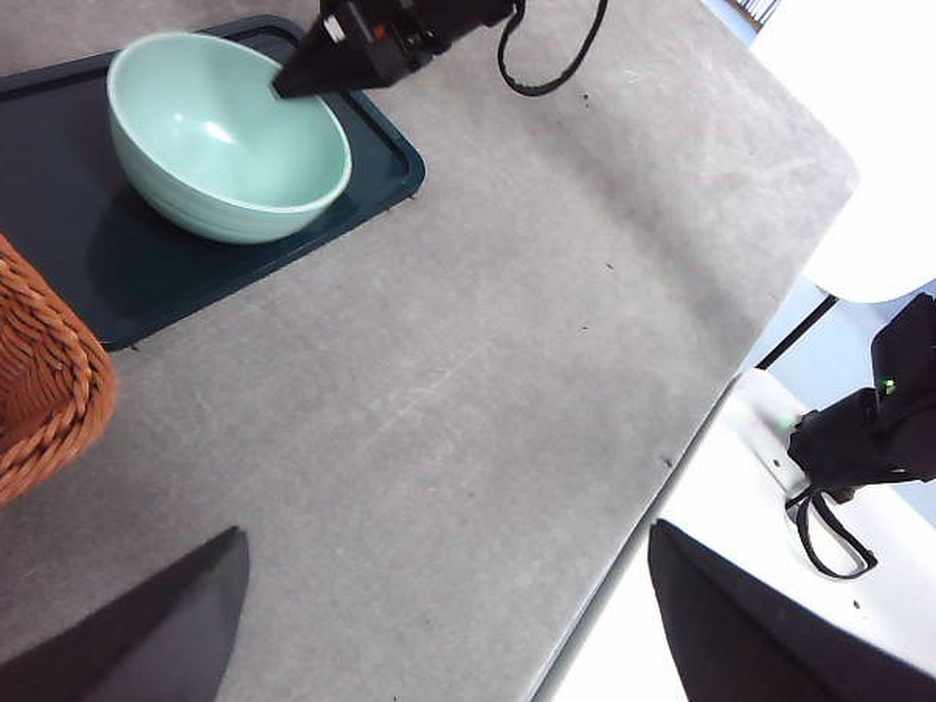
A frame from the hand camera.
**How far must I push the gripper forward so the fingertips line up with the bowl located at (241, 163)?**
13.1 in.

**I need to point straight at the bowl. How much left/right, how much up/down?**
Left by 4.9 in, then up by 1.6 in.

